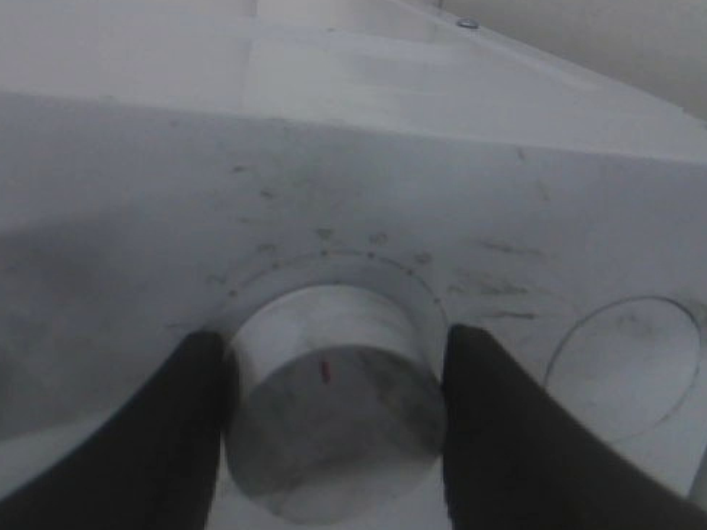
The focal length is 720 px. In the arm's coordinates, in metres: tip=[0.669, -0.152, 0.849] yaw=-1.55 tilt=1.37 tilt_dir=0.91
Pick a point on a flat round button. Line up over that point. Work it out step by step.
Flat round button: pixel (623, 367)
Spot straight below the gripper: (331, 383)
Gap right in the image ≈ -0.011 m, after correcting for the viewing angle (in raw pixels, the point is right of the landing spot)
Gap up in the image ≈ 0.005 m
Image right, in the arm's axes = (cos(yaw), sin(yaw)) = (cos(-1.55), sin(-1.55)) = (0.021, -1.000)
Image up, in the arm's axes = (-sin(yaw), cos(yaw)) = (1.000, 0.021)
Move = gap right · image right + gap up · image up = -0.011 · (0.021, -1.000) + 0.005 · (1.000, 0.021) = (0.005, 0.011) m
Target = tip + move = (0.669, -0.152) + (0.005, 0.011) = (0.674, -0.141) m
Length of the move = √(0.005² + 0.011²) = 0.012 m
Lined up before the move (within 0.02 m)? 0.012 < 0.02, so yes
